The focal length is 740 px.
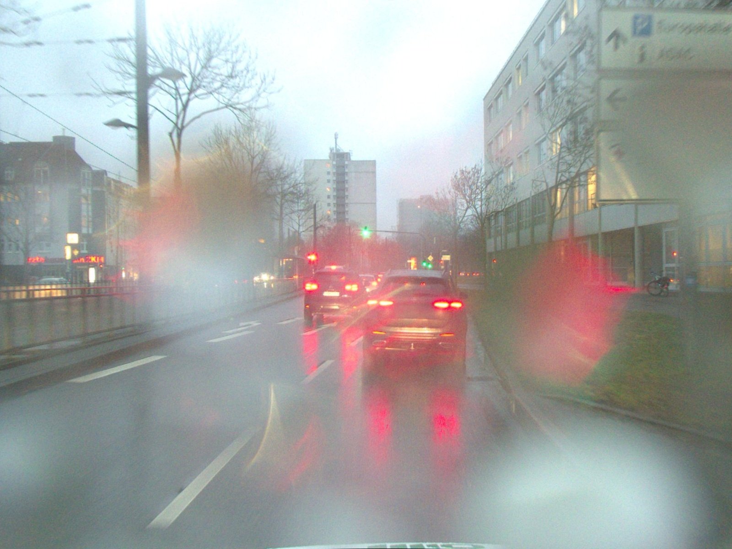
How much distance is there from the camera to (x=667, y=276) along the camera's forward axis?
29388 mm

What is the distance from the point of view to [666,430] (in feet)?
23.5

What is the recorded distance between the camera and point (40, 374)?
1016 cm

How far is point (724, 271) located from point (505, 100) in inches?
770

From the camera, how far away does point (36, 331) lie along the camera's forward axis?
1154cm

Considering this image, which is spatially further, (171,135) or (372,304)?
(171,135)

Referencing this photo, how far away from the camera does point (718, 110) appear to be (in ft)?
32.1

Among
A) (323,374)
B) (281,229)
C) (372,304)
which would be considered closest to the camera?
(323,374)

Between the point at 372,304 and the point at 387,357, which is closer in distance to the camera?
the point at 387,357

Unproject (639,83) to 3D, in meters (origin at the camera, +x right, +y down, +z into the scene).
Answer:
(3.68, -2.45, 9.80)

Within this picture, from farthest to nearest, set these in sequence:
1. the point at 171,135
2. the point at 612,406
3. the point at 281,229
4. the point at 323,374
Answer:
the point at 281,229 > the point at 171,135 > the point at 323,374 > the point at 612,406

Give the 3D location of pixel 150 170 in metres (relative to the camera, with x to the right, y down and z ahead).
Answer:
(-5.25, -2.42, 18.21)

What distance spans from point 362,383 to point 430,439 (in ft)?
4.62

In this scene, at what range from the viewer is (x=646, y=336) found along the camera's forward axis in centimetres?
1379

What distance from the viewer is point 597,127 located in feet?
32.6

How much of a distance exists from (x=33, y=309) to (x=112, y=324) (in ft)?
11.7

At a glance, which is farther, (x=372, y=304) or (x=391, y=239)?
(x=372, y=304)

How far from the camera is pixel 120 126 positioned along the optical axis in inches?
708

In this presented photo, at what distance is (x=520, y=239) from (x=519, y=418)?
7.77 ft

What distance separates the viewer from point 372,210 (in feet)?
40.3

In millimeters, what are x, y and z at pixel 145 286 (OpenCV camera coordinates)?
(-5154, 267, 17432)

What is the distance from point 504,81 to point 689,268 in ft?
70.6

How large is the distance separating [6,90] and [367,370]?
7.22m
